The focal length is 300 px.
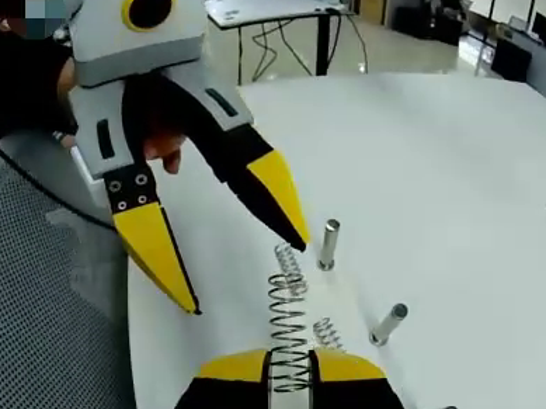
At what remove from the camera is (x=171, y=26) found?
131 mm

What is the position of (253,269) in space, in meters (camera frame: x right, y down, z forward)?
(-0.019, 0.060, 0.275)

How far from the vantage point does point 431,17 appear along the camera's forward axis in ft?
11.022

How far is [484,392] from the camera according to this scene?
168 millimetres

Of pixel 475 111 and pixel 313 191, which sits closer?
pixel 313 191

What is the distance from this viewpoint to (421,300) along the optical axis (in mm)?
242

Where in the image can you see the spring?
[289,309]

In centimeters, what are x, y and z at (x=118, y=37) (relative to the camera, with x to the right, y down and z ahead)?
(-7.7, -8.5, 11.7)

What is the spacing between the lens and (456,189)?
0.347 metres

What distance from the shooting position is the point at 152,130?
0.177m

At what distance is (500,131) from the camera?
0.468 meters

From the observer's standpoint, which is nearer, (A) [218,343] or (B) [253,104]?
(A) [218,343]

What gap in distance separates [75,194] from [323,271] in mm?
268

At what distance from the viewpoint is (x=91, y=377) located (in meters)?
0.191

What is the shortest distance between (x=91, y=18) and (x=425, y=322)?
0.320 meters

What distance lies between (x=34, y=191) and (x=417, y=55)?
3.763 m

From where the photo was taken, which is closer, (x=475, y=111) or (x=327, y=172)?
(x=327, y=172)

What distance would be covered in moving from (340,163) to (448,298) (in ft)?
0.713
